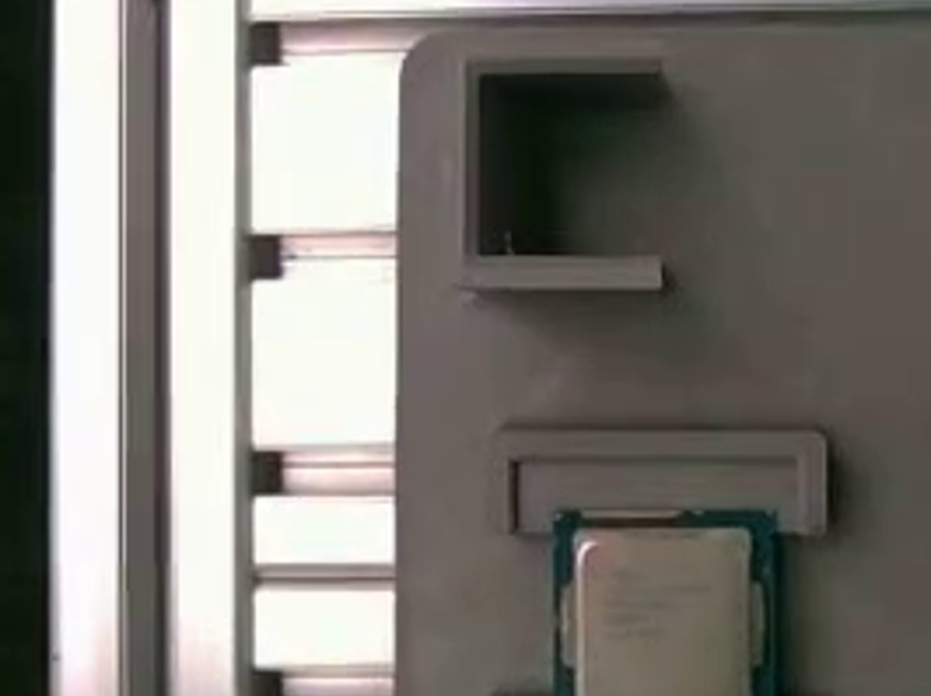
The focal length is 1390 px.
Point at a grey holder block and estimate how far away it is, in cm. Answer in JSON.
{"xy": [551, 473], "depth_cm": 23.8}
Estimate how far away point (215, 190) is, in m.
0.26
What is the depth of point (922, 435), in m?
0.25
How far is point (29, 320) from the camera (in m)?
1.11
